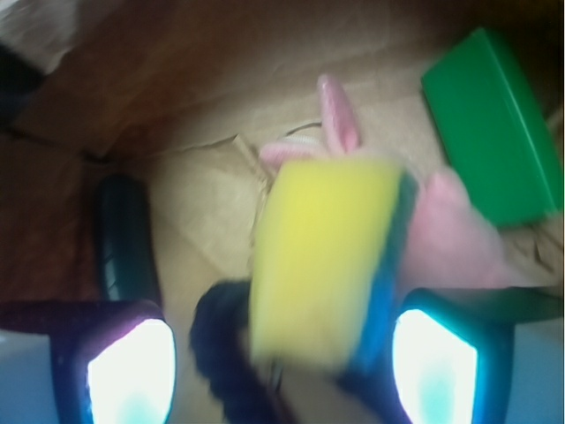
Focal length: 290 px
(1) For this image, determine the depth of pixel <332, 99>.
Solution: About 11.0 cm.
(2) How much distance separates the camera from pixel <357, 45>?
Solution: About 11.9 cm.
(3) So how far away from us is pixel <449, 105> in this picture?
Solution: About 10.1 cm.
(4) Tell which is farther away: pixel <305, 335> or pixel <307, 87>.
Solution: Pixel <307, 87>.
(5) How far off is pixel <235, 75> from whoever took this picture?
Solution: About 13.5 cm.
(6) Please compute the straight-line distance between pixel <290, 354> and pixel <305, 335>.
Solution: About 0.6 cm.
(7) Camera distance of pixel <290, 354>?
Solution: About 6.6 cm.
